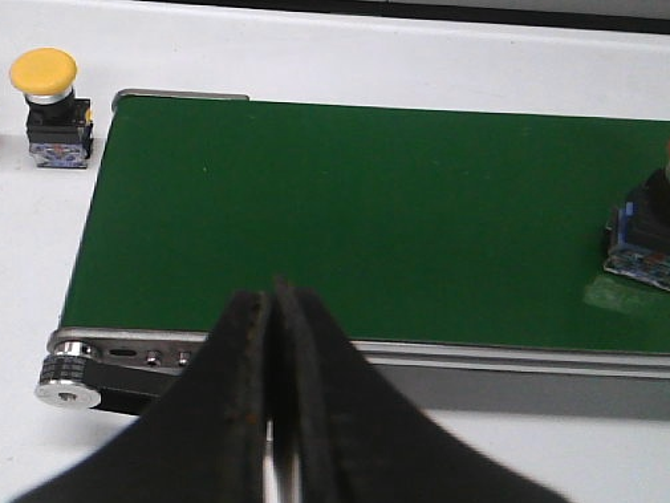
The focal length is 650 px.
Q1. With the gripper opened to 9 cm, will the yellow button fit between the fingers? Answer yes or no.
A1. yes

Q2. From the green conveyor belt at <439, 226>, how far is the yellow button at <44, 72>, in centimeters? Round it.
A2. Roughly 24 cm in a straight line.

